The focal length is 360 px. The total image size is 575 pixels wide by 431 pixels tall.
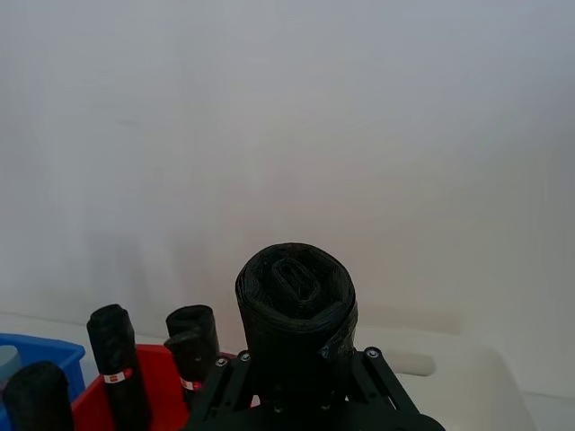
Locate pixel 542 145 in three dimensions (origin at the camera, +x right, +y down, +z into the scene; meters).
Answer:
(0.264, -0.072, 0.361)

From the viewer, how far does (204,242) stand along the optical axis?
1.647 feet

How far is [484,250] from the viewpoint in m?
0.408

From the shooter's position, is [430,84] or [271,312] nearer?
[271,312]

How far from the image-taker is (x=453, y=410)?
39.1cm

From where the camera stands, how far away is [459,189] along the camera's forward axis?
394 millimetres

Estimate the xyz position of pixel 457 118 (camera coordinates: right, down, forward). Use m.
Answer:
(0.182, -0.103, 0.373)

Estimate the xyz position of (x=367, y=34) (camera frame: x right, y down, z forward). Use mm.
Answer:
(85, -191, 370)

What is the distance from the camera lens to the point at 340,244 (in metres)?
0.451

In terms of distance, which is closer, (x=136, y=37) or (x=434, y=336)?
(x=434, y=336)

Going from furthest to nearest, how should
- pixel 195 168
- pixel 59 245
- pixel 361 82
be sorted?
1. pixel 59 245
2. pixel 195 168
3. pixel 361 82

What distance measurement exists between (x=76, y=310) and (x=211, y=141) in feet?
1.339

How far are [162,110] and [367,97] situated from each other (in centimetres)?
26.0

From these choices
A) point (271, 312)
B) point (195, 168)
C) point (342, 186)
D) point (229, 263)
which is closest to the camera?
point (271, 312)

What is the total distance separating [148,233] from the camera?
0.522m

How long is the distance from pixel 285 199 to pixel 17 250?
1.616 ft

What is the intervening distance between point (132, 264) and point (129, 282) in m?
0.035

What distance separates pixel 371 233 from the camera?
0.436m

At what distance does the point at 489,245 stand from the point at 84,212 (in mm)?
562

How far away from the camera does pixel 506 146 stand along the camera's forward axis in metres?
0.369

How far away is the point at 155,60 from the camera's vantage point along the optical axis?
0.437m

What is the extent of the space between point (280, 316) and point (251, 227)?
372 millimetres

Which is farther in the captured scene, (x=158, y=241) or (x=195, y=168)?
(x=158, y=241)
